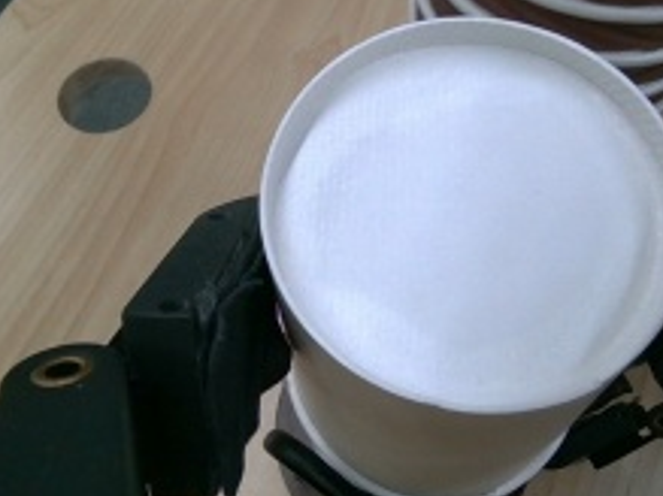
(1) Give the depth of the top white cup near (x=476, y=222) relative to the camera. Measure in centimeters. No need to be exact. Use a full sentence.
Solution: The top white cup near (x=476, y=222) has a depth from the camera of 8 centimeters.
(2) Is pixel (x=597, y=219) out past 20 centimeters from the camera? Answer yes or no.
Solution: no
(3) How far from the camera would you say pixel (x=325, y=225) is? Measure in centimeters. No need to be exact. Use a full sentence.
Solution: Seen from the camera, pixel (x=325, y=225) lies at a depth of 9 centimeters.
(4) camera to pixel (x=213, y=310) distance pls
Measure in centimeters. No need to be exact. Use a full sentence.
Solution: From the lens, pixel (x=213, y=310) is about 8 centimeters away.
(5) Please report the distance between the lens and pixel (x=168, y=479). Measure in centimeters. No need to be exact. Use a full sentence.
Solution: Pixel (x=168, y=479) is at a depth of 8 centimeters.
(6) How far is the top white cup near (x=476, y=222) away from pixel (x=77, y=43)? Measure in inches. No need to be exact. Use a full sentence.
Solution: The 3D distance between the top white cup near (x=476, y=222) and pixel (x=77, y=43) comes to 14 inches.
